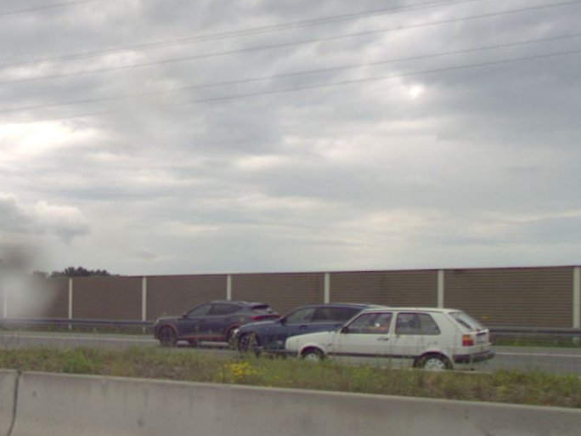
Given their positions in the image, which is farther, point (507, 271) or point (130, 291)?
point (130, 291)

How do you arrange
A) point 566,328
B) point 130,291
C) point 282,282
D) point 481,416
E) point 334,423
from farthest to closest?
point 130,291 > point 282,282 > point 566,328 > point 334,423 > point 481,416

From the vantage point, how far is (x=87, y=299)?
4549cm

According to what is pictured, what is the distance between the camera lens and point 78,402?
23.5 ft

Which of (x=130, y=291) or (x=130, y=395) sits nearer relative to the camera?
(x=130, y=395)

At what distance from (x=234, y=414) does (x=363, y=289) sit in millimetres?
33095

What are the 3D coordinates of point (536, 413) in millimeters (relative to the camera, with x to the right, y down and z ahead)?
(1424, 1149, 5531)

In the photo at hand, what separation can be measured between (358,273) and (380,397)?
3361 cm

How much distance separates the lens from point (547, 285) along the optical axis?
1421 inches

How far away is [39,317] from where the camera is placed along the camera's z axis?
46901mm

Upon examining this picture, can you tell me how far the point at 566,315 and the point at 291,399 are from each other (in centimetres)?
3119

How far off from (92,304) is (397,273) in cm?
1664

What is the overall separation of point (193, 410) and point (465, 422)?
2.01 metres

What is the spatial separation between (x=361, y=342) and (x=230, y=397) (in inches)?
450

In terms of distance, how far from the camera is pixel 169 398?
6713 mm

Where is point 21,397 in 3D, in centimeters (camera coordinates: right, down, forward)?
(-246, 161, 749)

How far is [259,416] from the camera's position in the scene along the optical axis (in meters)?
6.31

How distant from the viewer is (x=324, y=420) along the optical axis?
610 centimetres

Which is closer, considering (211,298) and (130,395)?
(130,395)

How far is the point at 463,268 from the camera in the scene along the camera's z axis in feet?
123

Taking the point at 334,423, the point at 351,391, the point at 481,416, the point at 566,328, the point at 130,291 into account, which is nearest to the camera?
the point at 481,416

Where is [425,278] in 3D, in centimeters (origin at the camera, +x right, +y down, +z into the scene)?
(546, 253, 3820)

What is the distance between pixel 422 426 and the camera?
230 inches
